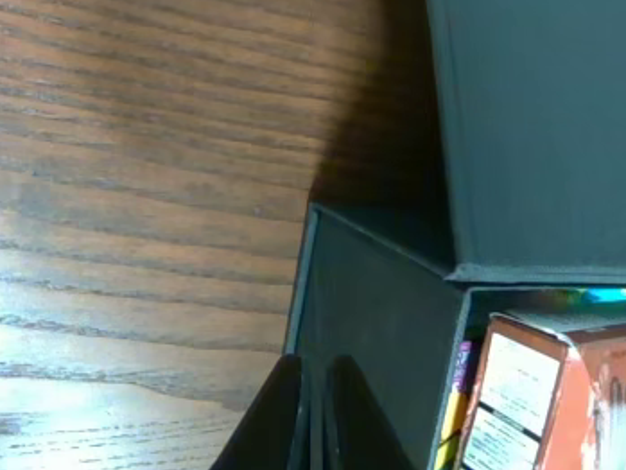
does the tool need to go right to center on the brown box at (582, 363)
yes

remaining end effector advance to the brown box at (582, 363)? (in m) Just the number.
0.036

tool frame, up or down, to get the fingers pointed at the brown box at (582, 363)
down

